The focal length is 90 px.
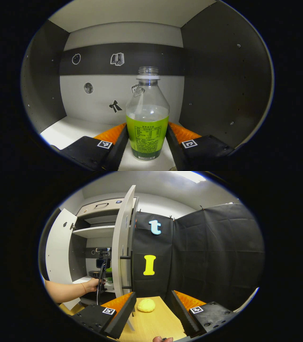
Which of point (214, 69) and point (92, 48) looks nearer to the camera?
point (214, 69)

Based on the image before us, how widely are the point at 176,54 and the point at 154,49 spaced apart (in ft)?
0.263

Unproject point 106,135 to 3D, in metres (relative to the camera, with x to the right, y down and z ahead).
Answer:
(-0.059, 0.078, 0.083)

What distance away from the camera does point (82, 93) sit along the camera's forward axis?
0.216m

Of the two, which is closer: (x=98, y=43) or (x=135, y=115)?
(x=135, y=115)

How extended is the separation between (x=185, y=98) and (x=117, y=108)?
229 mm

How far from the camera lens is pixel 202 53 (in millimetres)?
176

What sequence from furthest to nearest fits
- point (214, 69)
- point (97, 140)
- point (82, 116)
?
point (82, 116) > point (214, 69) > point (97, 140)

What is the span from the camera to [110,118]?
0.810 ft

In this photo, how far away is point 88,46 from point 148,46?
208 mm

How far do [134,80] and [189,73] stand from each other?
0.171 m

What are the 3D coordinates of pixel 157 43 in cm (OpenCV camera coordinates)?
(2.2, -16.0, 25.4)

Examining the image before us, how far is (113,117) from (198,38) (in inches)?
14.91

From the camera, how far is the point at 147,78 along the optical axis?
10.2 centimetres

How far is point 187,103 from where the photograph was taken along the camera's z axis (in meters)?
0.254

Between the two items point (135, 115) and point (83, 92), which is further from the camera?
point (83, 92)

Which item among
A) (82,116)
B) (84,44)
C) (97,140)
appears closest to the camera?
(97,140)

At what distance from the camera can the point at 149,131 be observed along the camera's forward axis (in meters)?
0.091

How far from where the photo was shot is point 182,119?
0.903 feet

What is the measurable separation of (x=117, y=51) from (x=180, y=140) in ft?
0.914

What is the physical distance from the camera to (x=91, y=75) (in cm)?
21.7

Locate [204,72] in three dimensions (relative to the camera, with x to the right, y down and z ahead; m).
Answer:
(0.130, -0.035, 0.178)

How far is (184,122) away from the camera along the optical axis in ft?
0.825
